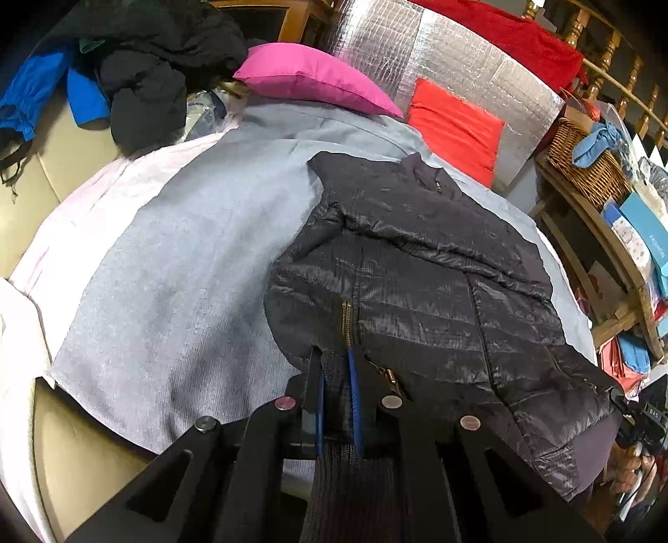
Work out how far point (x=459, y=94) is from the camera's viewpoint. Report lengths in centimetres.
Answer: Approximately 68 centimetres
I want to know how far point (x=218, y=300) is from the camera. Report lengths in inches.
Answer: Approximately 9 inches
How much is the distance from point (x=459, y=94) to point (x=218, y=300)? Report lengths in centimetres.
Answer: Approximately 105 centimetres
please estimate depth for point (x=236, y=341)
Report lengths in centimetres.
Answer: Approximately 21 centimetres
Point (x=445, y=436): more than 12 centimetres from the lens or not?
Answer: No
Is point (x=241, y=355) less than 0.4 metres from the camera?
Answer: Yes
